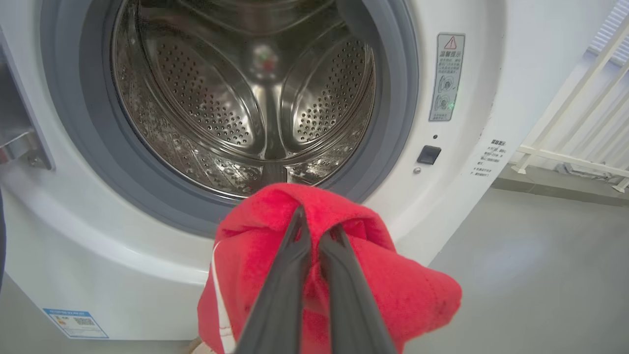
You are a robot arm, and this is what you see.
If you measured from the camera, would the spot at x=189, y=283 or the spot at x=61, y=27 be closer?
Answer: The spot at x=61, y=27
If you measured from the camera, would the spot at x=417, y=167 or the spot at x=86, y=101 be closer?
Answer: The spot at x=86, y=101
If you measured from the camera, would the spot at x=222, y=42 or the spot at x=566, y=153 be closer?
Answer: The spot at x=222, y=42
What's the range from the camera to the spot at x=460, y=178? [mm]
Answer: 282 mm
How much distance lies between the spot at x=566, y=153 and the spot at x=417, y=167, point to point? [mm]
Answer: 1830 mm
